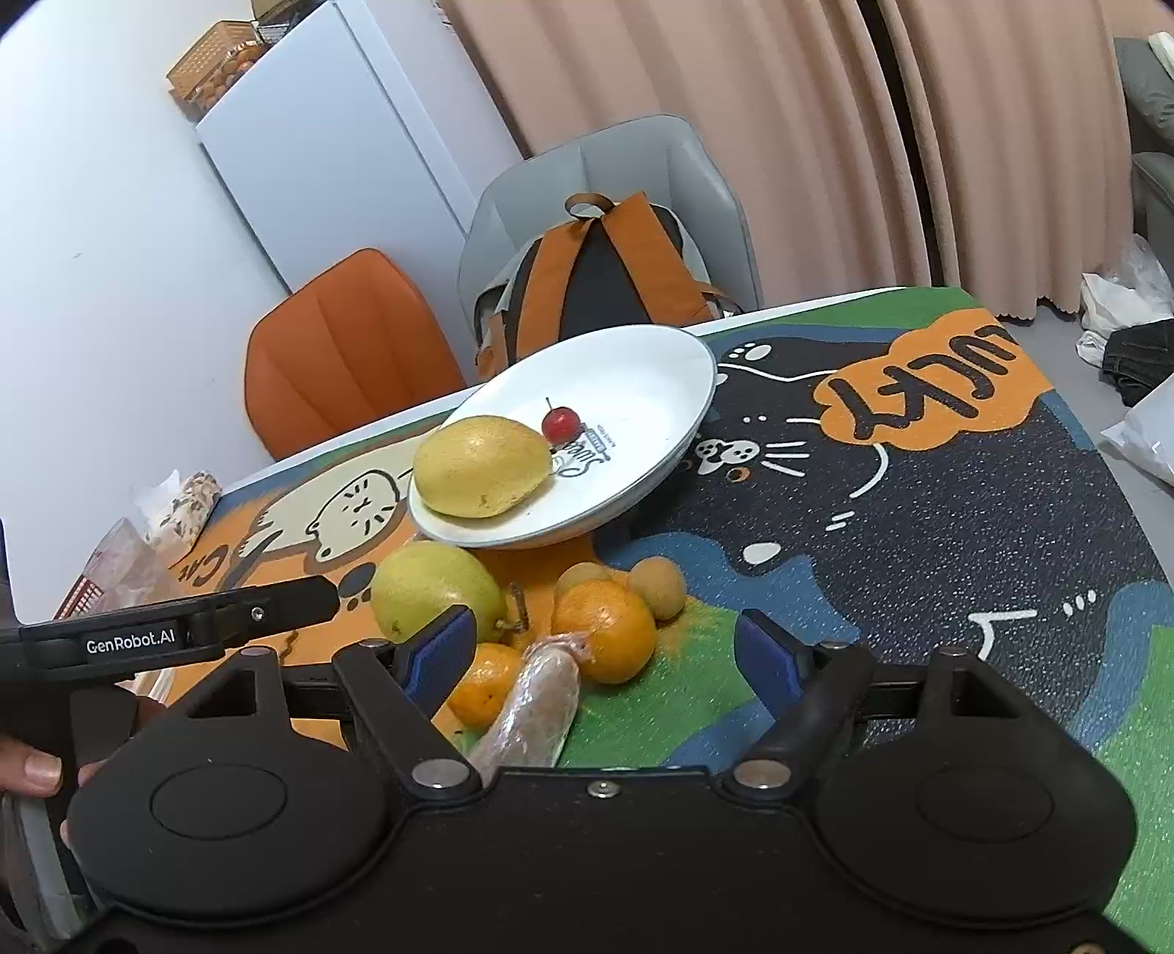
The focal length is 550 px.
Q1. Would a camera move just long enough to touch the wrapped pomelo segment @ (533,701) be too short to touch the small red cherry-like fruit @ (562,424)?
A1. Yes

Q2. Would the yellow pear @ (481,467) need a longer hook than the wrapped pomelo segment @ (533,701) to pull it in to the camera?
A2. Yes

Q3. A caption banner slides in from one edge of the photo. From which edge, bottom or top, must it come to cover the wrapped pomelo segment @ (533,701) before the yellow pear @ (481,467)?
A3. Bottom

